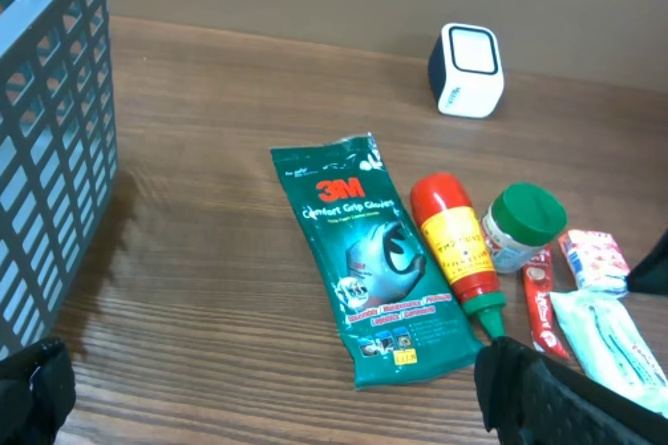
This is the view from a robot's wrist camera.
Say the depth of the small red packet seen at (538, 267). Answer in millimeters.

478

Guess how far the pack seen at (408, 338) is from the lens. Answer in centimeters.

38.9

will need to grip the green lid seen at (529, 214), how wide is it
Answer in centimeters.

6.3

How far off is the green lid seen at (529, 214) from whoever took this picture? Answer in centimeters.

42.4

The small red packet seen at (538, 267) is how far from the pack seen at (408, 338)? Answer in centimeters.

20.0

